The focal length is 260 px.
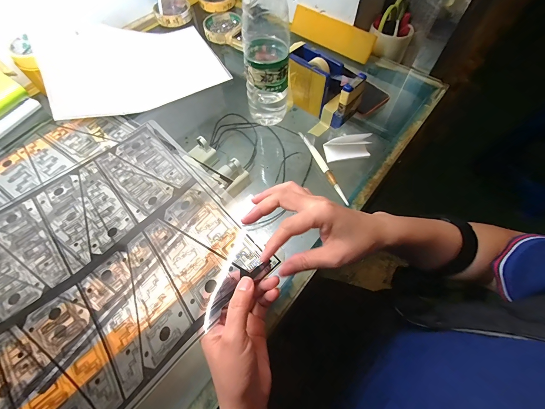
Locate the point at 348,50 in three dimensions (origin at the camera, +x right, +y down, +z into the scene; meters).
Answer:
(0.153, -0.311, 0.527)

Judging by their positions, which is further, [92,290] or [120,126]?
[120,126]

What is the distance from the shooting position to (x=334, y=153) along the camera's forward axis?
41.0 cm

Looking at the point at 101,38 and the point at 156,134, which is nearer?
the point at 156,134

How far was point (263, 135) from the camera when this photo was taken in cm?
65.4

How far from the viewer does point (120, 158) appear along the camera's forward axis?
1.378 ft

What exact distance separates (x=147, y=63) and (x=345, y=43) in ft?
1.309

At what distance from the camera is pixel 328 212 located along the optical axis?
0.253 meters

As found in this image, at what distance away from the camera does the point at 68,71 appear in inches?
17.66

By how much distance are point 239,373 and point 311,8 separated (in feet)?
2.159

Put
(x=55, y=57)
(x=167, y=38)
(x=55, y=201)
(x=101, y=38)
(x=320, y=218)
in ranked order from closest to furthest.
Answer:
(x=320, y=218), (x=55, y=201), (x=55, y=57), (x=101, y=38), (x=167, y=38)

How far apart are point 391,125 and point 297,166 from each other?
0.853 feet

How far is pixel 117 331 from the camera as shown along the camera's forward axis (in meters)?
0.291

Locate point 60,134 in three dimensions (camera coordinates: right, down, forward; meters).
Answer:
(-0.364, -0.120, 0.447)

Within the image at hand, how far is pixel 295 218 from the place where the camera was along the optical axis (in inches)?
10.05

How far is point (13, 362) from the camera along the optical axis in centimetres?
28.7

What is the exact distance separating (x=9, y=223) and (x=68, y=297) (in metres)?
0.158

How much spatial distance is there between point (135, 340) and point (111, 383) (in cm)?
4.4

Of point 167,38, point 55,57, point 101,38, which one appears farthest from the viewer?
point 167,38

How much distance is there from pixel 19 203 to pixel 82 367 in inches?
10.44

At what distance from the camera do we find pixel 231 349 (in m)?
0.228

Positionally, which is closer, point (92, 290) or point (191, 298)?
point (191, 298)

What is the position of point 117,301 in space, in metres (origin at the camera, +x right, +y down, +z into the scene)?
(-0.185, 0.115, 0.312)
